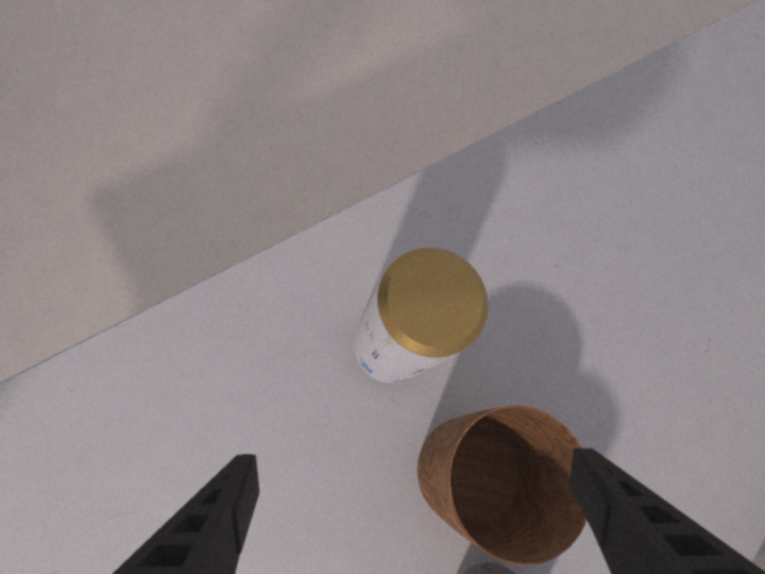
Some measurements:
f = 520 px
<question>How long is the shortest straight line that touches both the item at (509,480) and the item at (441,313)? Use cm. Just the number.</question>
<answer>3</answer>
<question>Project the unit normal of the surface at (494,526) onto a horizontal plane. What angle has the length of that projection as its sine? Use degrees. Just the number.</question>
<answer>87</answer>
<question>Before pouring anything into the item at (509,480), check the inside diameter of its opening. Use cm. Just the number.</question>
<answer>7</answer>
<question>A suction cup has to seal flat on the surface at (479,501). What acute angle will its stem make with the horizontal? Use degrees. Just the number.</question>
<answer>90</answer>
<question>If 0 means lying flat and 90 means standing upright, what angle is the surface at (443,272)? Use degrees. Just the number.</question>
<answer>0</answer>
